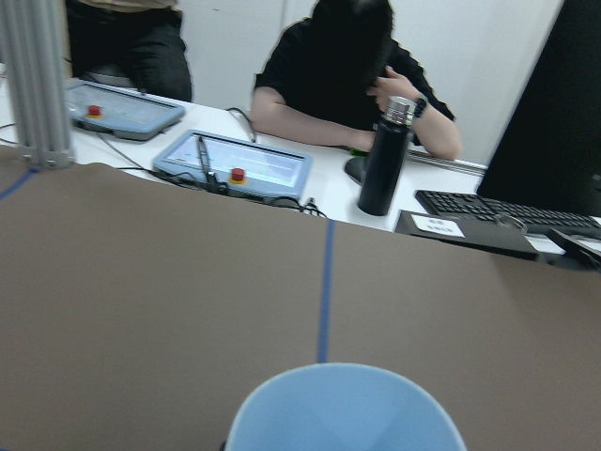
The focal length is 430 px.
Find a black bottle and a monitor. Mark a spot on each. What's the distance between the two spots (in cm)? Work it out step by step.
Black bottle: pixel (395, 133), depth ≈ 79.4 cm
Monitor: pixel (546, 163), depth ≈ 67.4 cm
Offset in the image plane ≈ 22.0 cm
Depth offset = 79.4 - 67.4 = 12.0 cm
Total distance = √(offset in the image plane² + depth offset²) = √(22.0² + 12.0²) = 25.1 cm
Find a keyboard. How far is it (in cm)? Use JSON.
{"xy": [443, 204], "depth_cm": 94.3}
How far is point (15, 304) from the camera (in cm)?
38.6
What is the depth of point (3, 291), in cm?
39.6
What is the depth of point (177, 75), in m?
1.352
